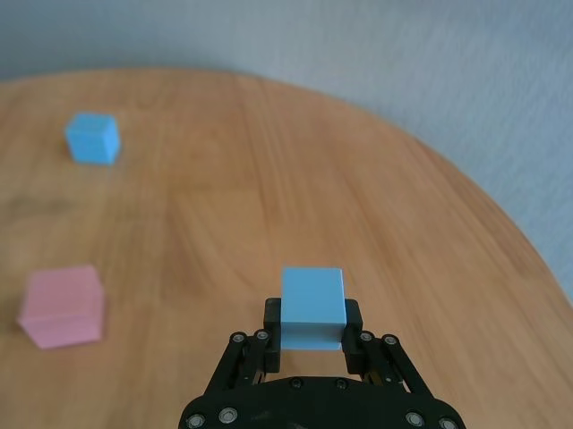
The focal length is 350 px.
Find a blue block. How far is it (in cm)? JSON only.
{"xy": [313, 310], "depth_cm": 15.0}
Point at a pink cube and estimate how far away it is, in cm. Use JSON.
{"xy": [63, 308], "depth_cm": 17.5}
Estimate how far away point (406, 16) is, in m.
0.385
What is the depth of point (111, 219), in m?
0.261
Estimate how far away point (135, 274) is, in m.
0.230
